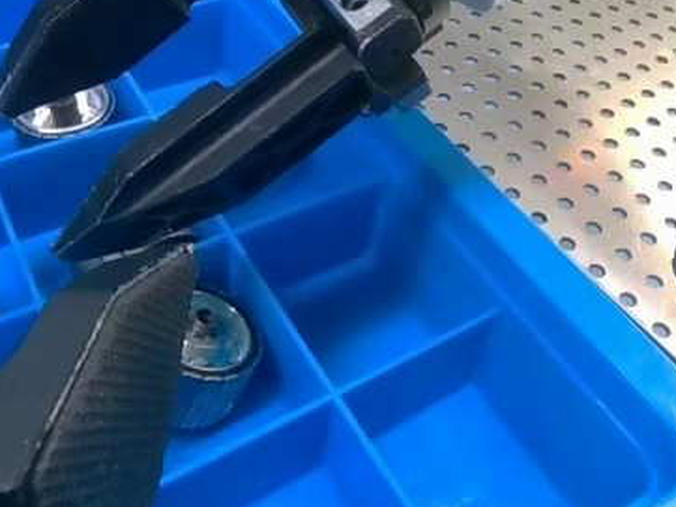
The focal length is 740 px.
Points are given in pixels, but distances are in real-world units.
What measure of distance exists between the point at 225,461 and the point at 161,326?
0.288 feet

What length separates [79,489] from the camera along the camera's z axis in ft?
0.225

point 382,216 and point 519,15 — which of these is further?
point 519,15

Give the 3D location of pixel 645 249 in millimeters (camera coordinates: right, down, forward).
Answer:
(118, -2, 278)

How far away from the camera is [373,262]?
0.802 feet

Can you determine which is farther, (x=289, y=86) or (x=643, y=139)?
(x=643, y=139)

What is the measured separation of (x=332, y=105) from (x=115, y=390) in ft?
0.289

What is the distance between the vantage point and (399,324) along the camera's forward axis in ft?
0.763

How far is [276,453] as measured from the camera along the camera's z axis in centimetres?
18.2

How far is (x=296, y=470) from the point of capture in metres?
0.193

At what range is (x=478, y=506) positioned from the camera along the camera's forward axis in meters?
0.199

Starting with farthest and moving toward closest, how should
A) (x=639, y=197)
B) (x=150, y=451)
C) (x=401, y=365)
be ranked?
1. (x=639, y=197)
2. (x=401, y=365)
3. (x=150, y=451)

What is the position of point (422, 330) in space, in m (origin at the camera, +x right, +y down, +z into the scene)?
(0.026, 0.024, 0.232)

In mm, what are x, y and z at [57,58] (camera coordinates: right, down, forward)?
(-69, -48, 178)

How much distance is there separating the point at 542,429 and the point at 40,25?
0.539ft

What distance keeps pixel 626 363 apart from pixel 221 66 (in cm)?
20.4

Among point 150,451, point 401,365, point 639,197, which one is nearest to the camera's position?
point 150,451

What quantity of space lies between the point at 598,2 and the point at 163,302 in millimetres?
378

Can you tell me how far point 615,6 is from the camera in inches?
15.73

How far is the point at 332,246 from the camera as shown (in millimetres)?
234

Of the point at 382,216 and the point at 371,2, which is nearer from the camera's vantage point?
the point at 371,2

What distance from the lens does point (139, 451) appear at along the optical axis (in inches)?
3.33

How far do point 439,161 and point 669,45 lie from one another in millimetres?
238
